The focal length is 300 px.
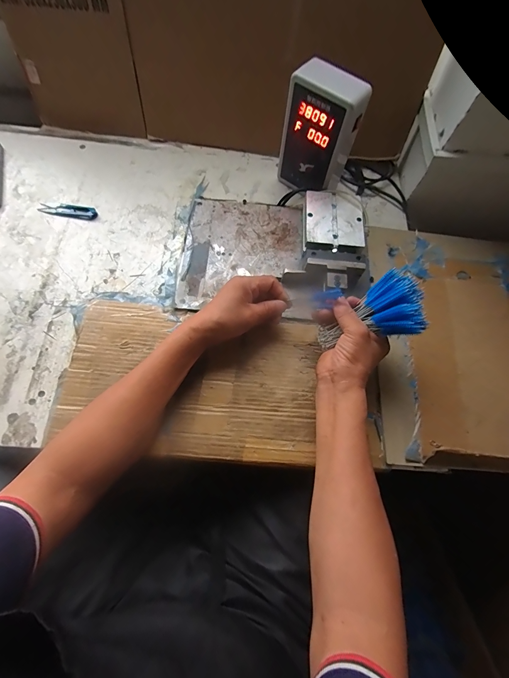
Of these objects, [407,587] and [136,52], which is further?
[407,587]

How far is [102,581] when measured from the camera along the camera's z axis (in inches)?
15.50

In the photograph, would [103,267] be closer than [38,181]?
Yes

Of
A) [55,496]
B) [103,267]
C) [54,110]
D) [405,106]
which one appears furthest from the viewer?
[54,110]

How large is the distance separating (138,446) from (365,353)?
30.2cm

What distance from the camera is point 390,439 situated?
417 millimetres

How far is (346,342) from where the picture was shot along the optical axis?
36.9 cm

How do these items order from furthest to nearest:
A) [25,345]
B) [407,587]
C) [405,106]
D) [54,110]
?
[407,587] > [54,110] > [405,106] > [25,345]

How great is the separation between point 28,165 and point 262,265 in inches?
19.62

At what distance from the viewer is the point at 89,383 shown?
42.7 cm

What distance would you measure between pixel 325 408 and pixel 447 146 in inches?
18.81

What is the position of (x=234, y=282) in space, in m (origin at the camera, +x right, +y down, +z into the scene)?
(-0.026, -0.076, 0.401)

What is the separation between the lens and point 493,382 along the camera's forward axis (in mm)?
450

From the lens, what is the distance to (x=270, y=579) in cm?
39.5

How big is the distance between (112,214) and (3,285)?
0.688ft

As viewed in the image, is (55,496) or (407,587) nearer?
(55,496)

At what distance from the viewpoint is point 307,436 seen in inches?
16.26

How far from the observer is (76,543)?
405mm

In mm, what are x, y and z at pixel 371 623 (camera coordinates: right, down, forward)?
(98, 239, 251)

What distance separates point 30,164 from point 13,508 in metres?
0.608

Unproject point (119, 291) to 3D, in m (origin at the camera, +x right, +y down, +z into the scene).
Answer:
(-0.218, -0.077, 0.484)

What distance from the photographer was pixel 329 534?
0.303 metres

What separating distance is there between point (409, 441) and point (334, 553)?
198 millimetres
